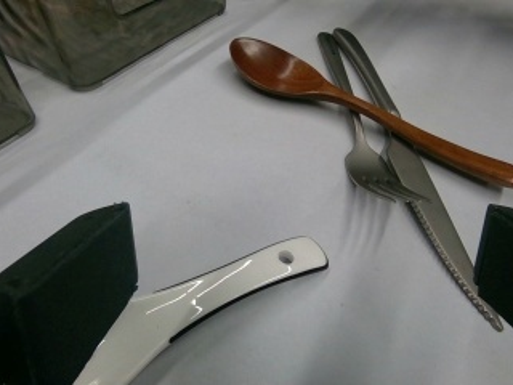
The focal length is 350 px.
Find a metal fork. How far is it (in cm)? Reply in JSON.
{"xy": [369, 172], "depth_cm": 18.0}
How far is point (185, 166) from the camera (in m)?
0.176
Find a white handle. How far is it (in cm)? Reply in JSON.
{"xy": [159, 316], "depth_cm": 12.8}
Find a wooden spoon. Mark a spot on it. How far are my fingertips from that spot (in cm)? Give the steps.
Where the fingertips would meet: at (303, 215), depth ≈ 11.4 cm
Wooden spoon: at (273, 69), depth ≈ 21.5 cm
Ahead = object depth − fingertip depth = 21.5 − 11.4 = 10.1 cm
Right of the fingertips ≈ -1.0 cm
Down from the fingertips ≈ -8.4 cm
Distance = √(ahead² + right² + down²) = √(10.1² + (-1.0)² + (-8.4)²) = 13.2 cm
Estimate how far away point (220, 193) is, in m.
0.167
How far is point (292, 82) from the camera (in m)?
0.212
